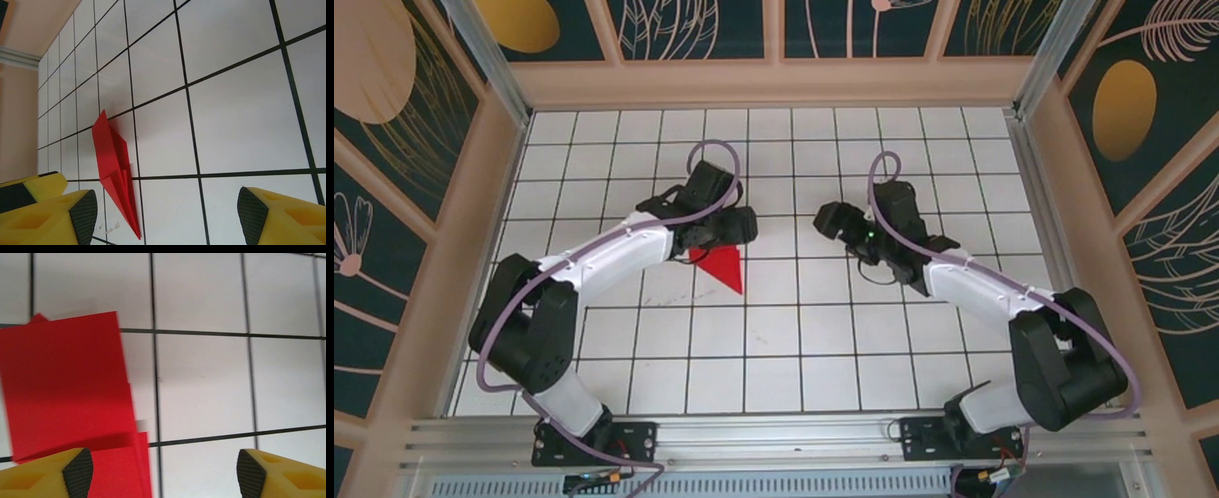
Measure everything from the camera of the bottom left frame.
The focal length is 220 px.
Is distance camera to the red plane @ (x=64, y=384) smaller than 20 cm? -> yes
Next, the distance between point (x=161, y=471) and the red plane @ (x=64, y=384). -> Just about 10.9 cm.
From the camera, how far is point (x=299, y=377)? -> The camera is 23.6 cm from point (x=299, y=377).
